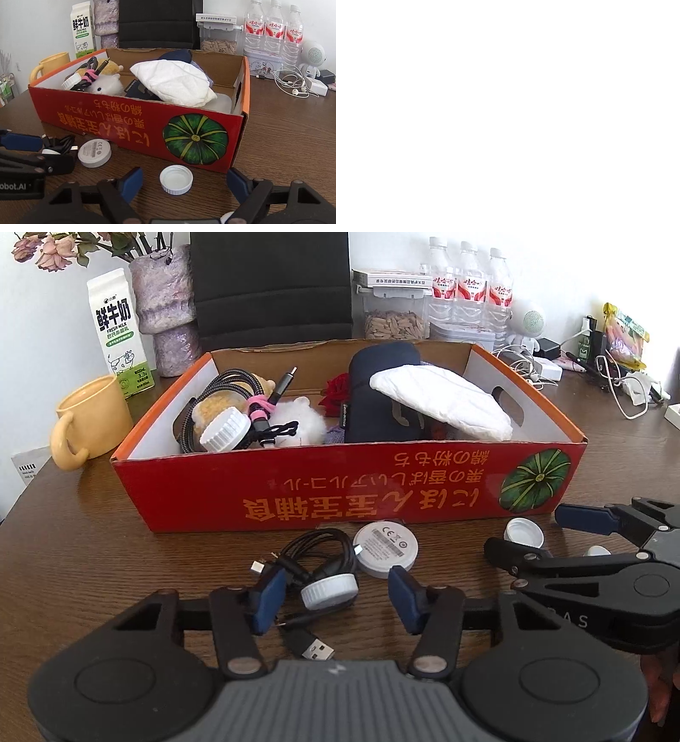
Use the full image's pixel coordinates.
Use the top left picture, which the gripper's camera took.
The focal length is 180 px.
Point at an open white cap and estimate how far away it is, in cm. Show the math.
Location: (177, 179)
Edge pixels: (159, 180), (192, 180)
Size in pixels = 192 − 159 = 33 px
Actual size ≈ 3.0 cm
Distance from the camera = focal length × actual size / size in pixels = 180 × 3.0 / 33 = 16.4 cm
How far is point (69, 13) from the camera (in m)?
0.611
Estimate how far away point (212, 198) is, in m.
0.152
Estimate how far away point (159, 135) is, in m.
0.167
